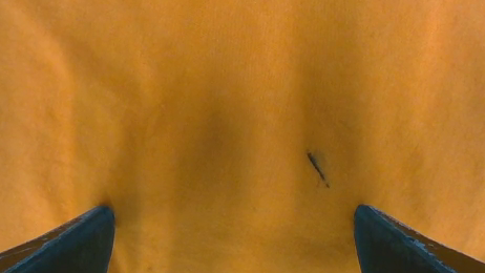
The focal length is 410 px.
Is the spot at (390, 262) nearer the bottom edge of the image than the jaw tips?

yes

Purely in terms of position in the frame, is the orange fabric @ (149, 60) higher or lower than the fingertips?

higher

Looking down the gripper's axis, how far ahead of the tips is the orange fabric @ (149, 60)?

about 0.032 m

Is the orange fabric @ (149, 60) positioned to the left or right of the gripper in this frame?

left

